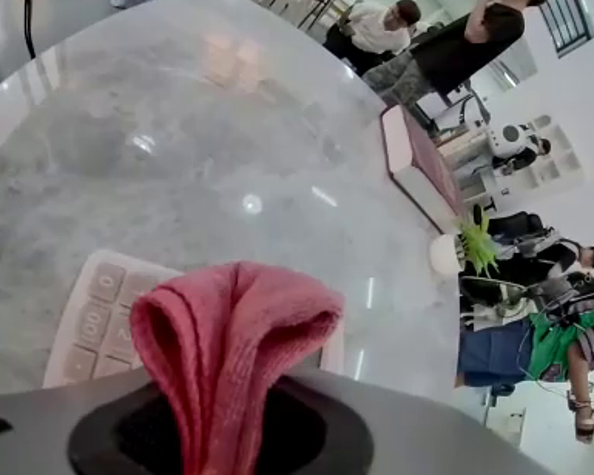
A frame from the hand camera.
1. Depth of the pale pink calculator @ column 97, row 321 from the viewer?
3.0 inches.
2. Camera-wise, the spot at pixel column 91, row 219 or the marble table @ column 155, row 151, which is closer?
The spot at pixel column 91, row 219, by the look of it.
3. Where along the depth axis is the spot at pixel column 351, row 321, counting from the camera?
The spot at pixel column 351, row 321 sits about 8.2 inches away.
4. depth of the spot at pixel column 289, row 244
7.3 inches or so.
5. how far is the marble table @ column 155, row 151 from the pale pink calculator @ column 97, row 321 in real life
~4.5 inches
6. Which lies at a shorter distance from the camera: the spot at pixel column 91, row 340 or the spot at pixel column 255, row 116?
The spot at pixel column 91, row 340 is closer.
